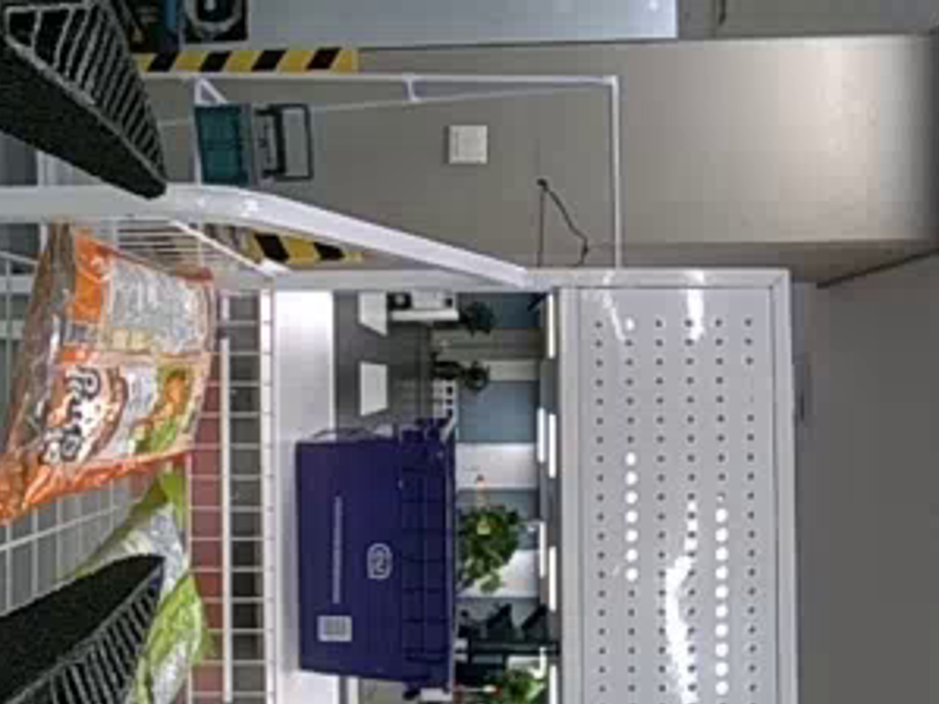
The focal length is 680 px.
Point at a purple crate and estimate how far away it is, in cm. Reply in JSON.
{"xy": [372, 479], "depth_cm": 142.8}
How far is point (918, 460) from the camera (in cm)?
231.7
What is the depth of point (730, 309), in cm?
56.1
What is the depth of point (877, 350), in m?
2.541
